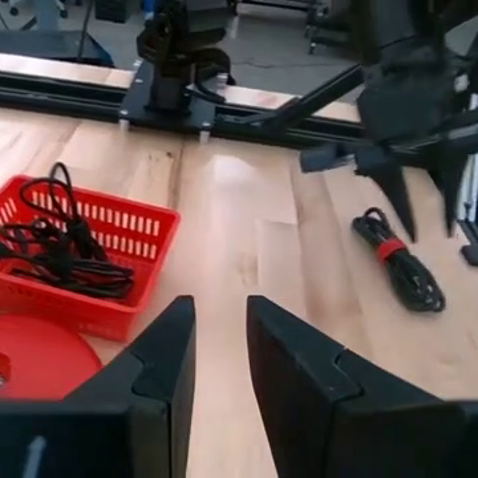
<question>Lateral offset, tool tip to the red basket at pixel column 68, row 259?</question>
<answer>9.7 cm to the left</answer>
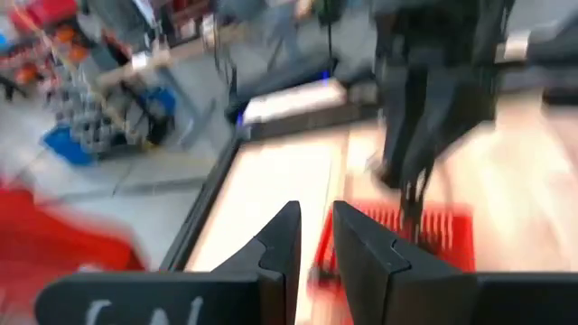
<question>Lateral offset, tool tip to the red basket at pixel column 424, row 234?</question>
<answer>13.0 cm to the right</answer>
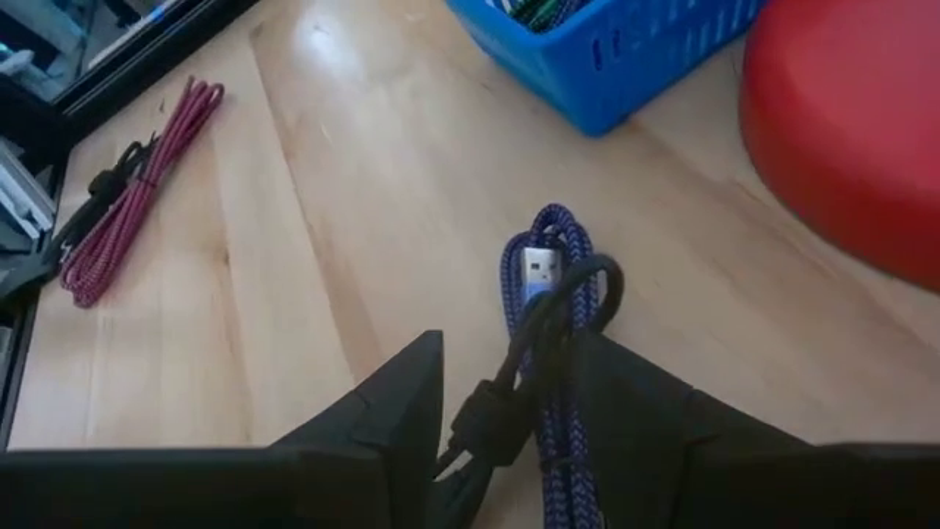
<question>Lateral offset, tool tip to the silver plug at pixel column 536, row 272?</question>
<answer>1.0 cm to the right</answer>
